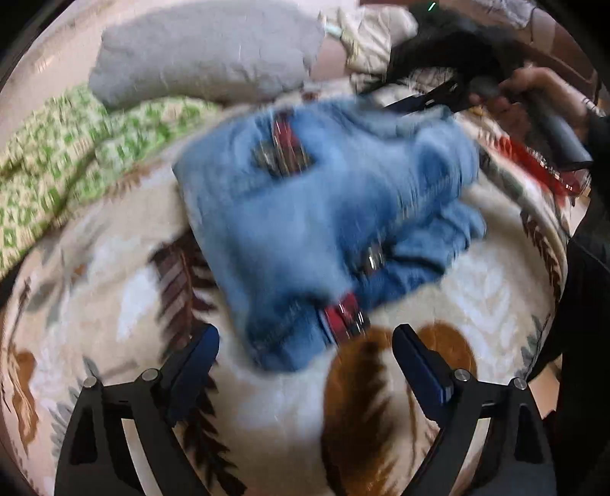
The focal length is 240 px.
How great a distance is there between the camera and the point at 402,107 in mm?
195

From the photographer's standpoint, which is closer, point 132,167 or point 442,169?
point 442,169

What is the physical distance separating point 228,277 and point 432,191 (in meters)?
0.109

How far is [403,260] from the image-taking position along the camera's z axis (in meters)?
0.117

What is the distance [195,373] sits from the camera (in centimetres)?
8.0

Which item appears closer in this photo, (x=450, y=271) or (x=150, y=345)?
(x=150, y=345)

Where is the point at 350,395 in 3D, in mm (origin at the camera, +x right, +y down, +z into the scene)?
(26, 75, 115)

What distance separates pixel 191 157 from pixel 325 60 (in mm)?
643

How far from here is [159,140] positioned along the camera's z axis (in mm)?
334

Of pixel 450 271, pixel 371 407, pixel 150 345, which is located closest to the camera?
pixel 371 407

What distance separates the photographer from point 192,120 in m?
0.367

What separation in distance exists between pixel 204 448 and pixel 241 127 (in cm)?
21.3

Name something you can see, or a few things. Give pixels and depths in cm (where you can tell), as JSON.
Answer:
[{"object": "green checked cloth", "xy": [76, 152]}, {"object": "leaf-patterned blanket", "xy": [266, 411], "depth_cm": 11.1}, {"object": "folded blue jeans", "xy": [324, 213], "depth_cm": 9.2}, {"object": "grey pillow", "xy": [206, 57]}]

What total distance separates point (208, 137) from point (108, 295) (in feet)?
0.536

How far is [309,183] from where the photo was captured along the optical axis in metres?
0.108

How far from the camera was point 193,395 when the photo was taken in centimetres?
7.4

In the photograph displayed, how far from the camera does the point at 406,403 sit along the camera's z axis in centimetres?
10.9

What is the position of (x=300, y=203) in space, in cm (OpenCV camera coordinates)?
(-0.1, -2.5, 10.0)
